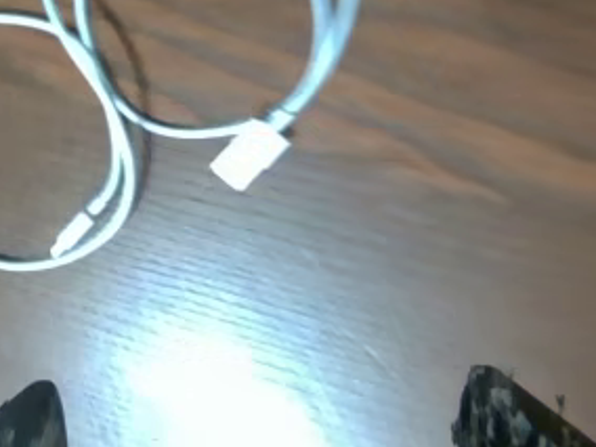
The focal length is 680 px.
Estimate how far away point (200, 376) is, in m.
0.270
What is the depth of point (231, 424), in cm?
27.0
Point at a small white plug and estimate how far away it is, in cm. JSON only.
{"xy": [259, 143], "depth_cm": 25.0}
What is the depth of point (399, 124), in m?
0.237
